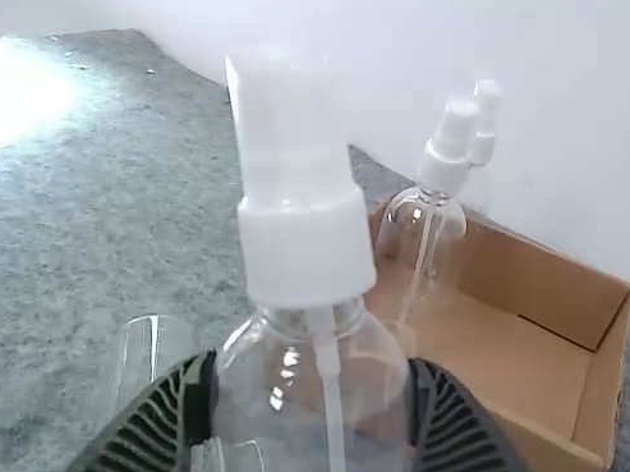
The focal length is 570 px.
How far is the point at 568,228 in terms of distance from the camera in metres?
0.468

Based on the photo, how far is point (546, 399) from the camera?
0.322 m

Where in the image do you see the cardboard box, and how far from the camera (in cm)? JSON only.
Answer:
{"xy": [541, 331], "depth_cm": 37.3}

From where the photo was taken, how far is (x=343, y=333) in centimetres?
10.5

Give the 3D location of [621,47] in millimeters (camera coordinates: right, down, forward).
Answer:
(215, -131, 407)

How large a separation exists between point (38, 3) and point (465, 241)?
747 mm

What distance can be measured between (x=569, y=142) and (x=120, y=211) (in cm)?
34.0

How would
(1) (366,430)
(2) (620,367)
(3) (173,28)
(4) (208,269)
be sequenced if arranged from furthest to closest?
(3) (173,28) > (4) (208,269) > (2) (620,367) > (1) (366,430)

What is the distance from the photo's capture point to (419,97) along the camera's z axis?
513mm

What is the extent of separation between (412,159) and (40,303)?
1.125 feet

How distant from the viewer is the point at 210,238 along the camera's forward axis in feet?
1.310

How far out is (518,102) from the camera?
463 mm

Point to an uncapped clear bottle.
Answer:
[151,344]

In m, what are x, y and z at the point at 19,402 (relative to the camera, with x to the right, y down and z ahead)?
(-0.134, 0.076, 0.263)

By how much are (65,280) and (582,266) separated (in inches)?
12.06

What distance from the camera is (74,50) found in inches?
26.04

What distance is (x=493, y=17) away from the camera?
454 mm

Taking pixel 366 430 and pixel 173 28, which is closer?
pixel 366 430

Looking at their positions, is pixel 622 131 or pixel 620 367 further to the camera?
pixel 622 131
